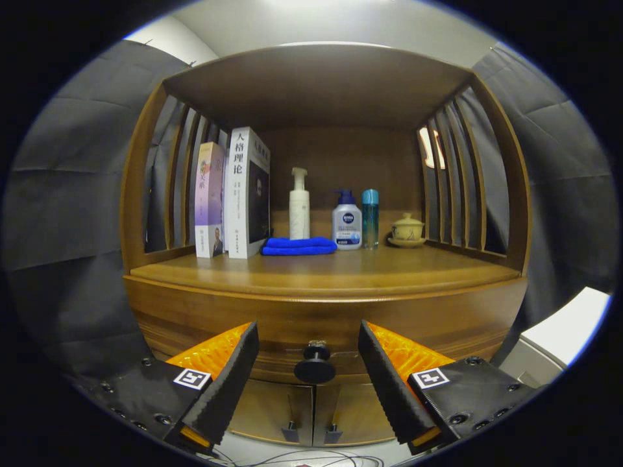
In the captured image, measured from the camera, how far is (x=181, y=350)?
0.617ft

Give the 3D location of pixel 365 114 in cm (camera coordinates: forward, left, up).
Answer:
(44.0, -13.2, 34.3)

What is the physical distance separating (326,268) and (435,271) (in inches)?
5.66

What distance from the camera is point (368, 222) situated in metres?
0.436

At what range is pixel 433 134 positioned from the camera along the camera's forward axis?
1.347ft

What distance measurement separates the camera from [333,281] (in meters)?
0.216

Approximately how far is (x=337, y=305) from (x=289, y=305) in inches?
1.70

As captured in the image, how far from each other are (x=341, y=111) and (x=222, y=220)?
395 millimetres

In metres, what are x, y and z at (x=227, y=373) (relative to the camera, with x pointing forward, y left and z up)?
(0.072, 0.039, -0.074)

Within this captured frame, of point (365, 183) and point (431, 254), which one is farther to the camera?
point (365, 183)

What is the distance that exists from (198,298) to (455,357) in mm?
309

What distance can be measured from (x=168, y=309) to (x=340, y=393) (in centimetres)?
23.3

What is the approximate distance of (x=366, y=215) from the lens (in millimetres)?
436

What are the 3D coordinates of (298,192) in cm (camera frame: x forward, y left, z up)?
(43.0, 2.6, 9.7)

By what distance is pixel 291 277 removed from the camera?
23.4cm

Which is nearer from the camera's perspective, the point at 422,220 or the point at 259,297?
the point at 259,297

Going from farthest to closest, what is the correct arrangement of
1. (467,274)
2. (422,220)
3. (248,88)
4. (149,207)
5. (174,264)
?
(149,207) > (422,220) > (248,88) > (174,264) > (467,274)

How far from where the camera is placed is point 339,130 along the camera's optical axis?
0.526 m

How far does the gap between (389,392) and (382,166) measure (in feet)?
1.844

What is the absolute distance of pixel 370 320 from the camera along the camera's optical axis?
17.5cm

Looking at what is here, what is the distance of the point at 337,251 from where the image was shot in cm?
39.5

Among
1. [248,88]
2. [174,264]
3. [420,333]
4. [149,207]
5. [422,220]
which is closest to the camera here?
[420,333]

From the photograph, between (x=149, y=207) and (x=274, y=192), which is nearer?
(x=274, y=192)
